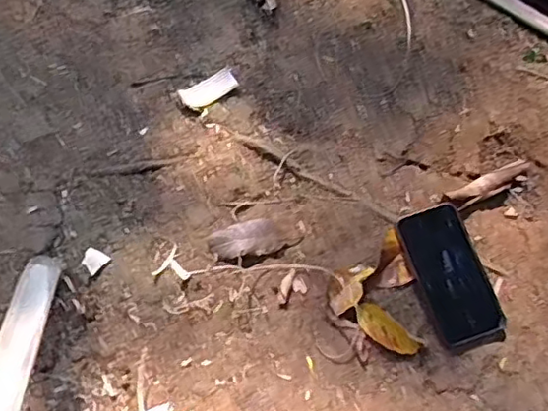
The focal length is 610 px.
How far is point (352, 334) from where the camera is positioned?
2.138ft

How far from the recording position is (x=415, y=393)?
2.099 feet

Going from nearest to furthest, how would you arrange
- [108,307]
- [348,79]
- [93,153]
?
1. [108,307]
2. [93,153]
3. [348,79]

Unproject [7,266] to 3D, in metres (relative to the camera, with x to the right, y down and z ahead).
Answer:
(-0.285, 0.066, 0.640)

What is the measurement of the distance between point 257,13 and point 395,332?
437 millimetres

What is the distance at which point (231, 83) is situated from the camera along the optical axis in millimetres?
738

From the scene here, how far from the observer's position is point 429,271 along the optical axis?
0.681 m

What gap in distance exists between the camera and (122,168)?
70.1 cm

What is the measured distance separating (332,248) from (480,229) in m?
0.173

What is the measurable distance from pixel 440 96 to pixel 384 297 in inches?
10.49

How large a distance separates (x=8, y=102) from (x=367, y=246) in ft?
1.482

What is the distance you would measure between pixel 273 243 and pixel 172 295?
12.2cm

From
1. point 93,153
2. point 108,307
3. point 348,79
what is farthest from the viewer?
point 348,79

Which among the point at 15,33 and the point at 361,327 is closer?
the point at 361,327

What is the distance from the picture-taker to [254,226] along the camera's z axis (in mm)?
679

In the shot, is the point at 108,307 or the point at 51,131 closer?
the point at 108,307

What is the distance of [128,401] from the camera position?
0.609 m

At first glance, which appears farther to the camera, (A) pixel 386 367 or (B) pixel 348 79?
(B) pixel 348 79

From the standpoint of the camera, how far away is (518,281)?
2.283 ft

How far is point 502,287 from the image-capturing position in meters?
0.692

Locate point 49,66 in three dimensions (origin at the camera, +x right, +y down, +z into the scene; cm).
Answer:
(-27.8, -17.2, 74.4)

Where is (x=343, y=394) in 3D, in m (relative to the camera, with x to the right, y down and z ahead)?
(0.071, 0.194, 0.631)

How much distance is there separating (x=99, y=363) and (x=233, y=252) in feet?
0.593
